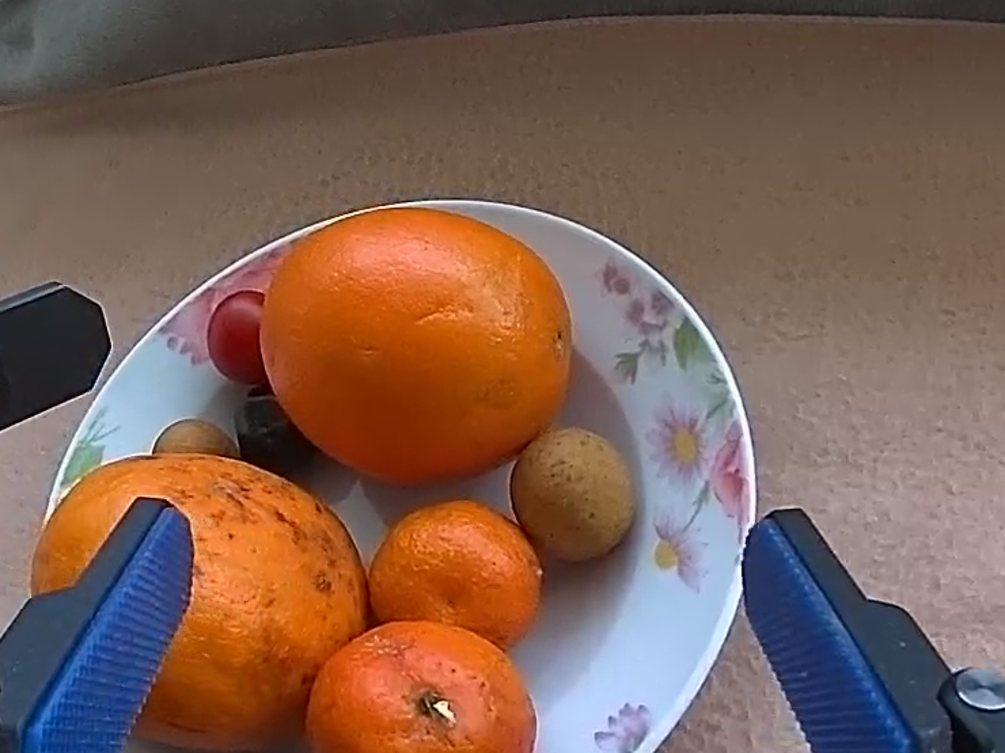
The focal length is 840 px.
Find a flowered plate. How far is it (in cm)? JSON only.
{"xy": [625, 639], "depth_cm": 15.8}
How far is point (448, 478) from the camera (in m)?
0.187
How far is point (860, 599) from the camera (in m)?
0.088
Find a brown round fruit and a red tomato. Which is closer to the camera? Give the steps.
Brown round fruit: at (572, 493), depth ≈ 16.9 cm
Red tomato: at (232, 334), depth ≈ 22.2 cm
Compare the depths: 16.9 < 22.2
Closer: brown round fruit
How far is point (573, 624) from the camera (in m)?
0.170
